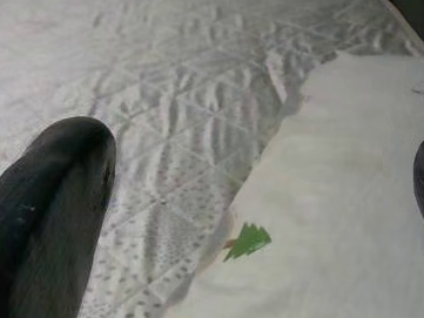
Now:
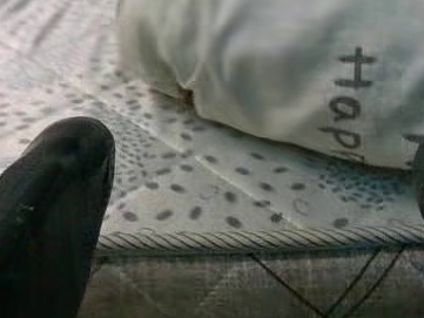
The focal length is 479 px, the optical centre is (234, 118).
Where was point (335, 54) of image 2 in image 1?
out of view
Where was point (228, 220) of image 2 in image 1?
out of view
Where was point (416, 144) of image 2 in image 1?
out of view
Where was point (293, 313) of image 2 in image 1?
out of view
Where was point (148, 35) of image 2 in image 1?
out of view
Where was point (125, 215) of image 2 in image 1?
out of view
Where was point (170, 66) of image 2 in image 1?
out of view
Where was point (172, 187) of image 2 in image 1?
out of view
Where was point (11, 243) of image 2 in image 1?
on the gripper
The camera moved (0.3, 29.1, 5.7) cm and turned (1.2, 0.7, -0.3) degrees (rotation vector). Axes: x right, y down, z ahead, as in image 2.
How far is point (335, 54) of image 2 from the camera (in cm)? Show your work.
Match in image 1: out of view, so can't triangulate
Depth by eye ≈ 22.4 cm
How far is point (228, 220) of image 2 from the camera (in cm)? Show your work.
Match in image 1: out of view, so can't triangulate
Depth by eye ≈ 25.0 cm
